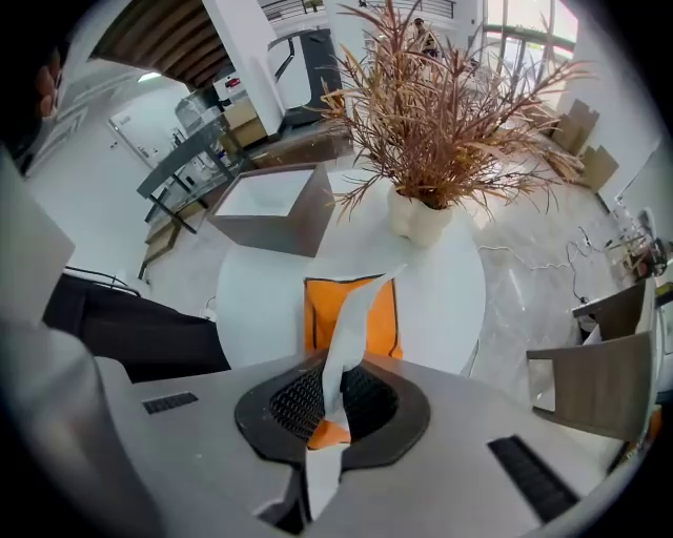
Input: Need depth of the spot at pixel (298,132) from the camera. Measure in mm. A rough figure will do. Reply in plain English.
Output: It's 1377 millimetres away.
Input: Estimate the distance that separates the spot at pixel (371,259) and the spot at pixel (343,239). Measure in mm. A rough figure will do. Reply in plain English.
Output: Just about 61 millimetres.
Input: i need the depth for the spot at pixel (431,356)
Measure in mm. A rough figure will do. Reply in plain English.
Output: Estimated at 172 millimetres.
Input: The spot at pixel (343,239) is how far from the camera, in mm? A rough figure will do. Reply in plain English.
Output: It's 265 millimetres away.
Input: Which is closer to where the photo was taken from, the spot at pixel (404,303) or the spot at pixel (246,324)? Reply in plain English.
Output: The spot at pixel (404,303) is closer.
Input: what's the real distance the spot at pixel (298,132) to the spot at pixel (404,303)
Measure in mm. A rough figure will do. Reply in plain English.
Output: That's roughly 2010 millimetres.
